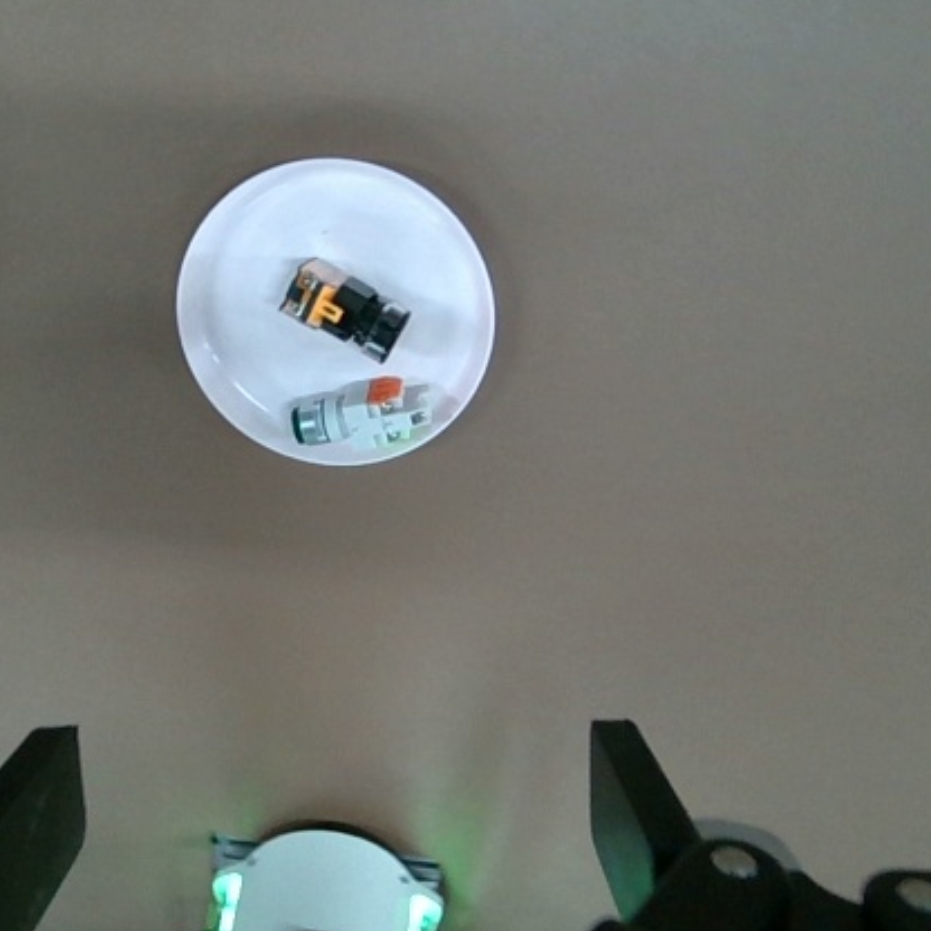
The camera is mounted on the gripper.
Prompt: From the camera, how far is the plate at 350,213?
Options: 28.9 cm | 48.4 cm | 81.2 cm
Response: 48.4 cm

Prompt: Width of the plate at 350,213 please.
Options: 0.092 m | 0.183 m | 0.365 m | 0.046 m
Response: 0.183 m

